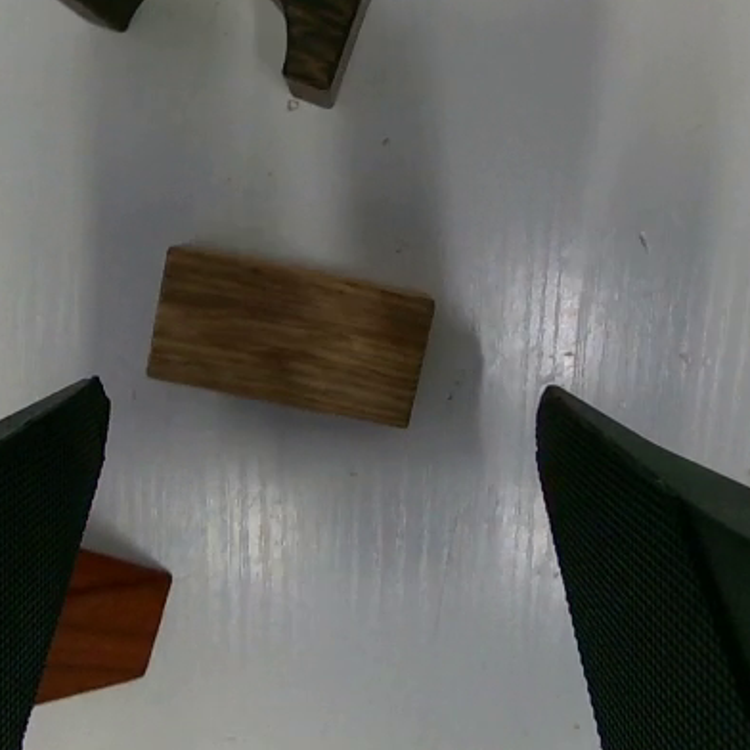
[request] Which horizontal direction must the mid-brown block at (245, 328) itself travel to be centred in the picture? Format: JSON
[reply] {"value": "right"}
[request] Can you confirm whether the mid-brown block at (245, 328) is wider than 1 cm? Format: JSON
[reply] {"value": true}
